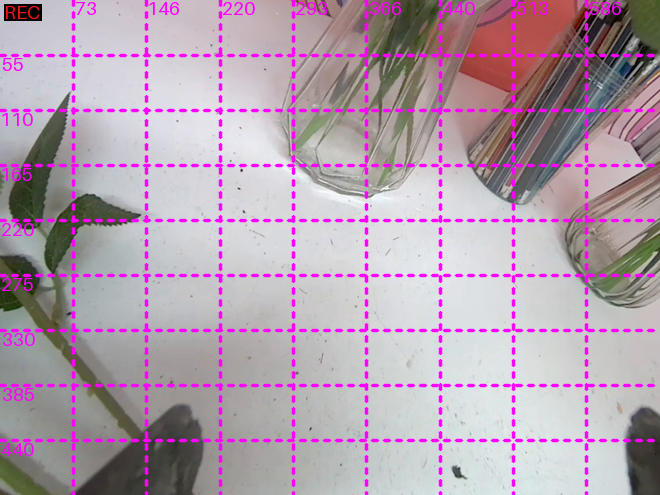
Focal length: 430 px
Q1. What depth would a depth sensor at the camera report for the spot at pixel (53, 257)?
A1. 215 mm

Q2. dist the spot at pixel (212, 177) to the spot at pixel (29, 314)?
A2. 113 mm

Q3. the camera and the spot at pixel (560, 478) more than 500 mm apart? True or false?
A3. false

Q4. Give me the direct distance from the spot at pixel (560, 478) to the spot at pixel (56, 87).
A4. 382 mm

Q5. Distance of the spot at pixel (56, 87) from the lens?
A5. 283 mm

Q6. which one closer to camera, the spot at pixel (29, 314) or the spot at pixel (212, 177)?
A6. the spot at pixel (29, 314)

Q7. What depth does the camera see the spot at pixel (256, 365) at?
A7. 241 mm

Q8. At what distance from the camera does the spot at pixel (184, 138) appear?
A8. 298 mm

